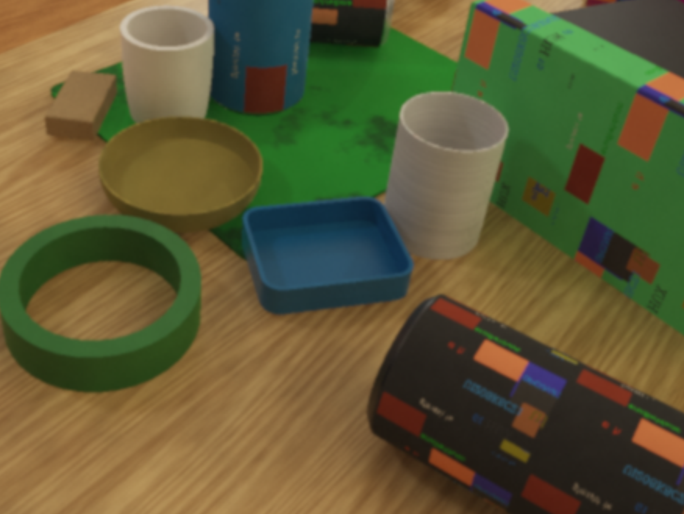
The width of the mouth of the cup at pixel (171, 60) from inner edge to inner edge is 1.9 inches.
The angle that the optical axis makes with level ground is 42 degrees.
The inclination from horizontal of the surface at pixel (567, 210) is 90 degrees.
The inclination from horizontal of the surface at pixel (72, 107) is 0 degrees.
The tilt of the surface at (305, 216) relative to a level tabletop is 90 degrees.
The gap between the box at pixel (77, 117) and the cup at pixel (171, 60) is 0.4 inches.
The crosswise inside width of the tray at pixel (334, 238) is 2.3 inches.
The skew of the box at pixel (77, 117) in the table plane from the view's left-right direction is 87 degrees.
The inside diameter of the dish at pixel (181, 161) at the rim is 3.5 inches.
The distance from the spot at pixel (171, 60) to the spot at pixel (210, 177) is 2.9 inches.
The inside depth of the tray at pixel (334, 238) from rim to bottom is 0.6 inches.
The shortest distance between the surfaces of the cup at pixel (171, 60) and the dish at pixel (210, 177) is 0.3 inches.
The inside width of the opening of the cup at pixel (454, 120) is 2.1 inches.
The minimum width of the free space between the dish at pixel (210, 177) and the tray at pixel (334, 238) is 0.3 inches.
